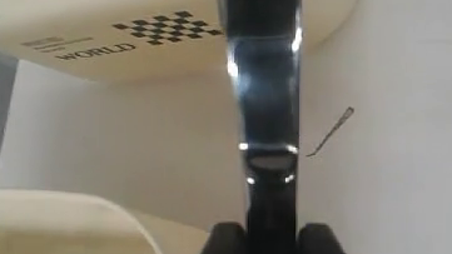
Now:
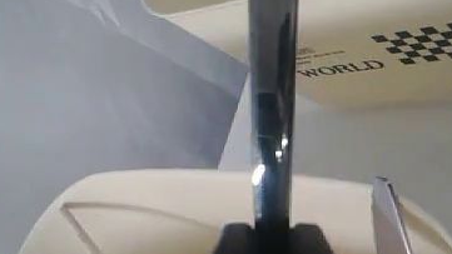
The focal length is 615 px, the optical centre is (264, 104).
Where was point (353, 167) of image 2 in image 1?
[130, 138]
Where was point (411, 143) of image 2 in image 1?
[179, 110]
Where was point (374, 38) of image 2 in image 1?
[116, 26]
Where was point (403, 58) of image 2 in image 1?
[150, 40]
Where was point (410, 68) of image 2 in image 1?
[159, 47]
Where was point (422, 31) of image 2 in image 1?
[156, 19]
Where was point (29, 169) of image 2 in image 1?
out of view
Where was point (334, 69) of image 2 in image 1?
[91, 52]
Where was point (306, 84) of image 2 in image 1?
[69, 66]
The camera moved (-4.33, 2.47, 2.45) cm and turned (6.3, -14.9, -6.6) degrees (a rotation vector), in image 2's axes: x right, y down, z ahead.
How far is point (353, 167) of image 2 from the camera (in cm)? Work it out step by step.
Same point in image 1: (130, 138)
Lens distortion: small
With the camera's turn undone = (130, 138) rotated by (-6.3, 14.9, 6.6) degrees = (284, 199)
Disparity in x = 284 - 353 = -69 px
Pixels from centre = 284 - 264 = 20 px
Depth = (focal length · move right - pixels from centre · move ahead) / disparity = (615 · (-4.33) - 20 · 2.45) / (-69) = (-2662.95 - 49) / (-69) = -2711.95 / (-69) = 39.3 cm
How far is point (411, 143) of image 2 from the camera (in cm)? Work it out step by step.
Same point in image 1: (179, 110)
Lens distortion: small
With the camera's turn undone = (179, 110) rotated by (-6.3, 14.9, 6.6) degrees = (336, 178)
Disparity in x = 336 - 411 = -75 px
Pixels from centre = 336 - 264 = 72 px
Depth = (focal length · move right - pixels from centre · move ahead) / disparity = (615 · (-4.33) - 72 · 2.45) / (-75) = (-2662.95 - 176.4) / (-75) = -2839.35 / (-75) = 37.9 cm
